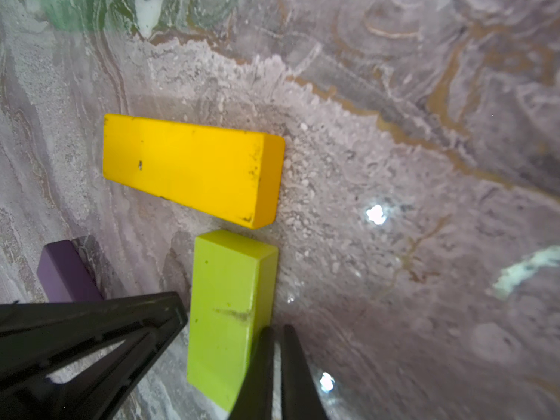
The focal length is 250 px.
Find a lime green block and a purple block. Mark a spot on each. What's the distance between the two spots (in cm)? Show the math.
Lime green block: at (236, 261), depth ≈ 8.8 cm
Purple block: at (69, 285), depth ≈ 15.7 cm
Offset across the image ≈ 11.8 cm
Depth offset = 15.7 − 8.8 = 6.9 cm
Distance = √(offset across the image² + depth offset²) = √(11.8² + 6.9²) = 13.7 cm
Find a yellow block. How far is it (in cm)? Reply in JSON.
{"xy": [211, 168], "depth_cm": 9.0}
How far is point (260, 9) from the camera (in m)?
0.092
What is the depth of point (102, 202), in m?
0.154
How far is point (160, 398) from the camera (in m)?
0.142
